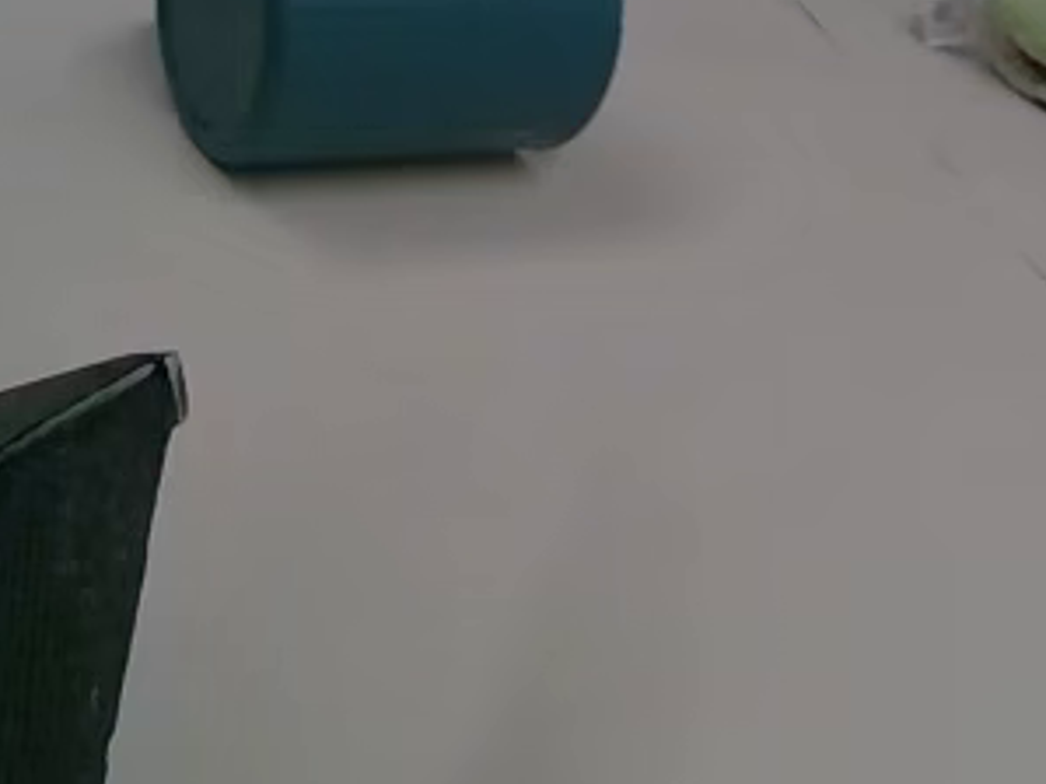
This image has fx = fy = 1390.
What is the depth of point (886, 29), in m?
0.619
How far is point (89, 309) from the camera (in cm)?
28.0
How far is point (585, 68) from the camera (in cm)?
35.5
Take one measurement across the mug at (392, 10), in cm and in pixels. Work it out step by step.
Actual span ≈ 11.9 cm
Edges: (155, 10), (620, 10)
Apparent span = 620 - 155 = 465 px
